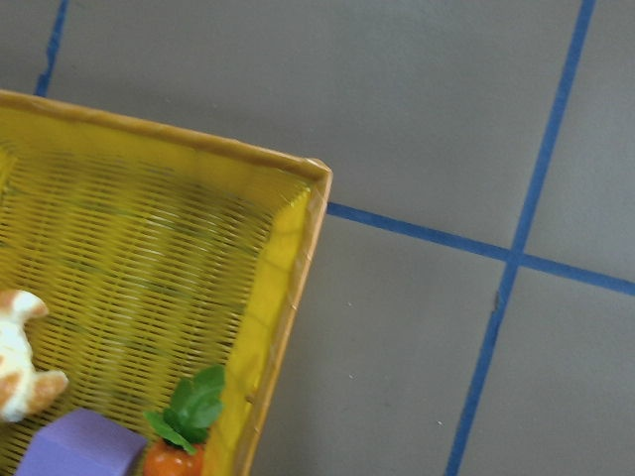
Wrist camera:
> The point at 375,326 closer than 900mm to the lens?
Yes
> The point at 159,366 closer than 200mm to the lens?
No
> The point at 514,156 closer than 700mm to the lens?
Yes
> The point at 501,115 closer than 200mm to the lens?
No
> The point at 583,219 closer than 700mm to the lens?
Yes
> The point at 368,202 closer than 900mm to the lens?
Yes
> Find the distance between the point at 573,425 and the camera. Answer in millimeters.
355
